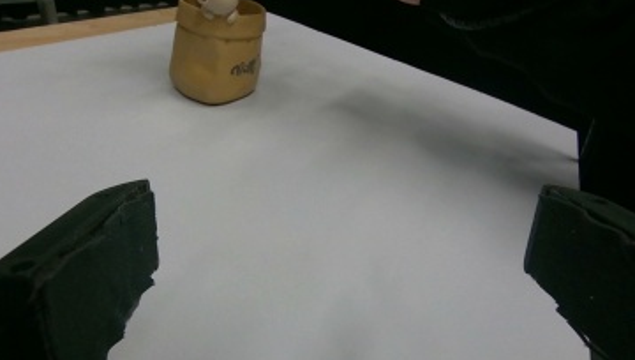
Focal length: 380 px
Query: Estimate how far from the lens the spot at pixel (454, 359) is.
Result: about 7.6 inches
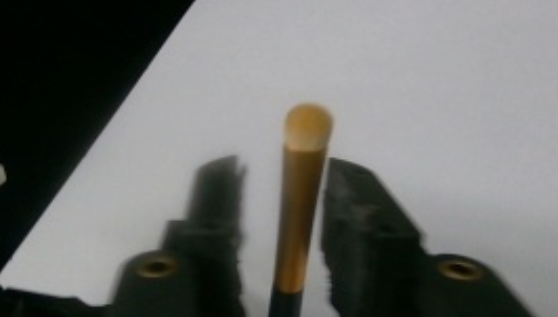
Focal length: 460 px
Query: Estimate how far from the lens the spot at pixel (99, 150) is.
Result: about 18.1 inches
